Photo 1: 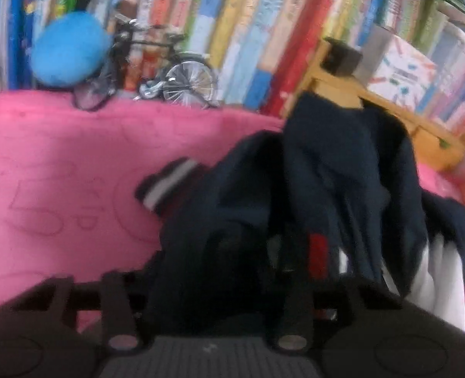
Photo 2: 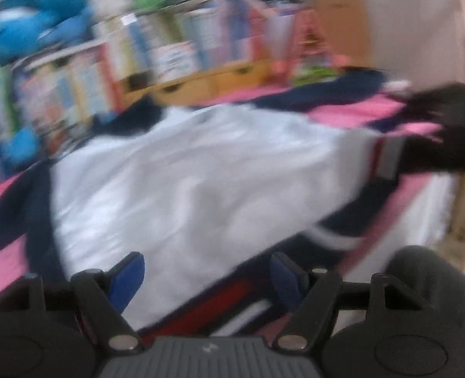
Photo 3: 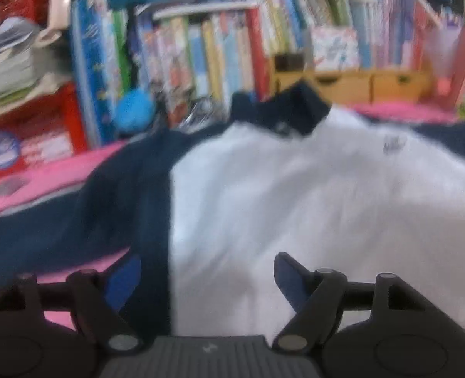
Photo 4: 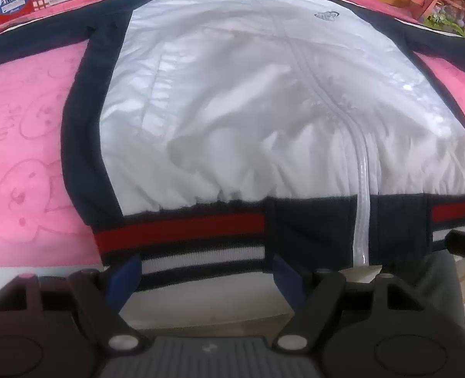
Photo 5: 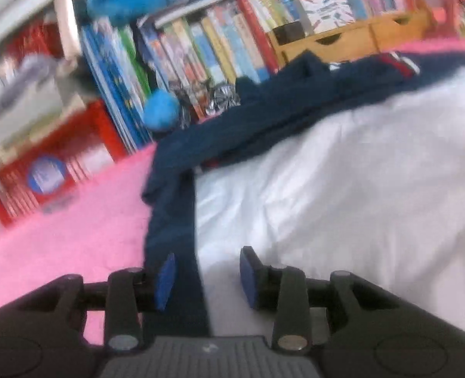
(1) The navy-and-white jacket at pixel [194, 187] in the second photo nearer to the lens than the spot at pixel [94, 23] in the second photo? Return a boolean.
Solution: true
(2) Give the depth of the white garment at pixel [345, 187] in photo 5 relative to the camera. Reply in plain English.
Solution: I'd estimate 171 mm.
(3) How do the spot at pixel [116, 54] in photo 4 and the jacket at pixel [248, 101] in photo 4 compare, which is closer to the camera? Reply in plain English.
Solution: The jacket at pixel [248, 101] in photo 4 sits closer.
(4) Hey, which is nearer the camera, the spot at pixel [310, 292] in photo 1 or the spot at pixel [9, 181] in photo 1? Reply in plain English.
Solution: Looks like the spot at pixel [310, 292] in photo 1.
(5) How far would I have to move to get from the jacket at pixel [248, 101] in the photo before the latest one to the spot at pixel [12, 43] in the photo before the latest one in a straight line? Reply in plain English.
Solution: Looks like 408 mm.
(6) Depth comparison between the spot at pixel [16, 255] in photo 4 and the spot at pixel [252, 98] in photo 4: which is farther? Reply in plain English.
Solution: The spot at pixel [252, 98] in photo 4, by depth.
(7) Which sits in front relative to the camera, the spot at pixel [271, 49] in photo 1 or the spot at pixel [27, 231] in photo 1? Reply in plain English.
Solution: The spot at pixel [27, 231] in photo 1 is closest.
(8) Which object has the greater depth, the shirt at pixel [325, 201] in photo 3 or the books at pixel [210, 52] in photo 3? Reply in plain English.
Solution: The books, by depth.
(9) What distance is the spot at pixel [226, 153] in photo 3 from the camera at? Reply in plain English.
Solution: 346 mm.
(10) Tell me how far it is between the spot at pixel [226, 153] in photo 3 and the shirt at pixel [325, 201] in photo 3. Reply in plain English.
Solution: Best guess: 143 mm.
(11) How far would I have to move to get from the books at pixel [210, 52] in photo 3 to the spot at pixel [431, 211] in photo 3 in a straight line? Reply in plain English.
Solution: Roughly 458 mm in a straight line.
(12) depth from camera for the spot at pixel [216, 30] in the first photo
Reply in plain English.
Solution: The spot at pixel [216, 30] in the first photo sits about 297 mm away.
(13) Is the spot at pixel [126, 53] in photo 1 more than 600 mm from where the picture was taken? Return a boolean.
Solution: false
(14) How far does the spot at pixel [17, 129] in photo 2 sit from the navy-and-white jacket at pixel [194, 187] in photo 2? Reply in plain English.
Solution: Straight line: 465 mm.
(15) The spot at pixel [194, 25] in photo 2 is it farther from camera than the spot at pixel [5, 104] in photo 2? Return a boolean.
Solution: true
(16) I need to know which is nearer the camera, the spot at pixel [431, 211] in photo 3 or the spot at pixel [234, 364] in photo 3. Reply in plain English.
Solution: The spot at pixel [234, 364] in photo 3, I think.
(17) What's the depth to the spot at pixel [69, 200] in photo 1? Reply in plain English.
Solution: Close to 181 mm.
